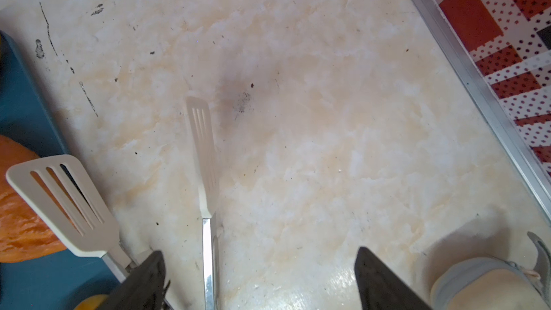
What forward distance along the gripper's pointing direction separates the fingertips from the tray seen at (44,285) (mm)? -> 72 mm
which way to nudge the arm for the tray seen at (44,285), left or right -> Left
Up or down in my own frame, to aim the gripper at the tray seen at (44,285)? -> Down
